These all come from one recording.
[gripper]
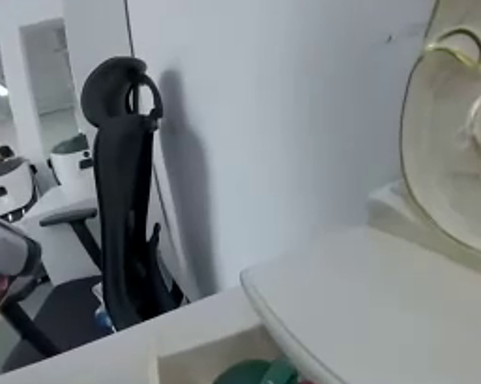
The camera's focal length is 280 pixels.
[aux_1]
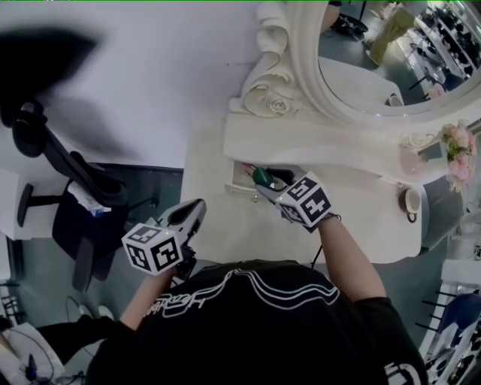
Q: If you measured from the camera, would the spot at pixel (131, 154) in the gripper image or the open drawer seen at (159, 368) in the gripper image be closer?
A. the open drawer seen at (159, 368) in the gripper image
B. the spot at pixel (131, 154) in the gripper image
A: A. the open drawer seen at (159, 368) in the gripper image
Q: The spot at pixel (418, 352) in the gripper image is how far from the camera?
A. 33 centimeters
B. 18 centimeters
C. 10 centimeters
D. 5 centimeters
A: C. 10 centimeters
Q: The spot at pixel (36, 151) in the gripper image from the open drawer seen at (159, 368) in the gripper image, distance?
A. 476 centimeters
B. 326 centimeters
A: B. 326 centimeters
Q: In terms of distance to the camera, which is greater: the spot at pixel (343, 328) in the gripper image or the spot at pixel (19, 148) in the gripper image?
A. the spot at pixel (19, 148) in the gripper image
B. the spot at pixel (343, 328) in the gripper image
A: A. the spot at pixel (19, 148) in the gripper image
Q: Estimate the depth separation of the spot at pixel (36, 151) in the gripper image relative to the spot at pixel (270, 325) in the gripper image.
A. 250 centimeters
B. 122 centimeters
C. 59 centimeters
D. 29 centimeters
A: A. 250 centimeters
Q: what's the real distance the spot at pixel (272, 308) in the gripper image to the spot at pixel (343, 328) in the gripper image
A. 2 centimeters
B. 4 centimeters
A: B. 4 centimeters
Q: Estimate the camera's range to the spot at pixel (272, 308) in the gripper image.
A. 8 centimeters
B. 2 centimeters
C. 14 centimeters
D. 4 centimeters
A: C. 14 centimeters
